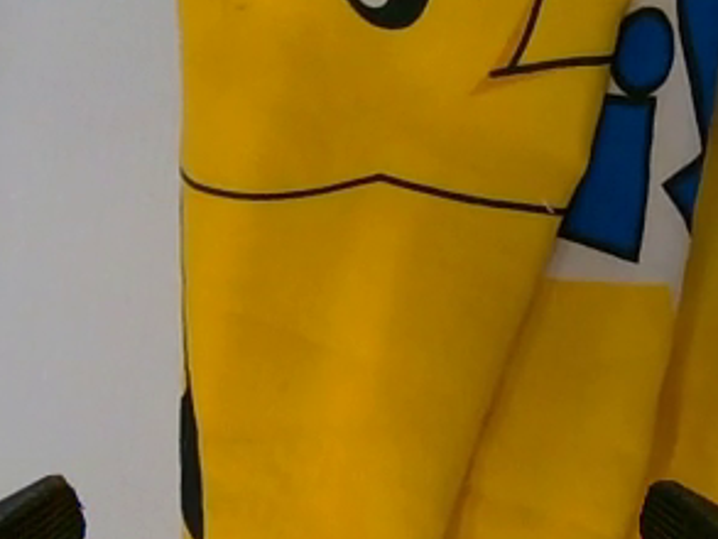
Compared with pixel x=109, y=15, is pixel x=356, y=35 farther from the camera? Answer yes or no. Answer: No
How much distance separates the camera from pixel x=268, y=336? (Unit: meters) Reply in plain English. Answer: 0.234m from the camera.
From where this photo was taken, how far away is pixel x=133, y=368? (Unit: meters) Reply in plain English. Answer: Depth: 0.305m.
what is distance of pixel x=430, y=314 to the camera
(Unit: meters) Reply in plain English. Answer: It's about 0.216m away.
If I'm looking through this camera, how far away is pixel x=339, y=329? (Unit: meters) Reply in plain English. Answer: Maybe 0.226m.
